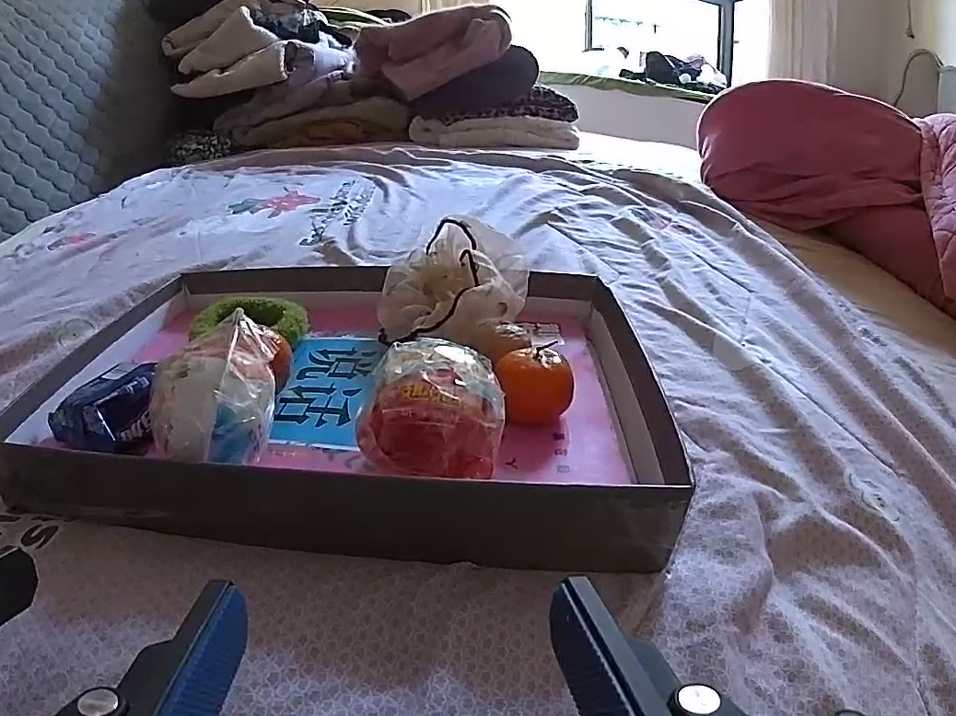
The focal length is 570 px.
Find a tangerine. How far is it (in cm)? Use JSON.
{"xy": [535, 383], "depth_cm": 24.3}
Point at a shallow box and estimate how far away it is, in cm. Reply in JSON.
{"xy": [335, 516], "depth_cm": 18.9}
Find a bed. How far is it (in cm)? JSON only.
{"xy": [823, 443], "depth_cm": 22.3}
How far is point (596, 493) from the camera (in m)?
0.170
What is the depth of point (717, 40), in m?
2.417
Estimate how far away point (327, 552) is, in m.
0.198
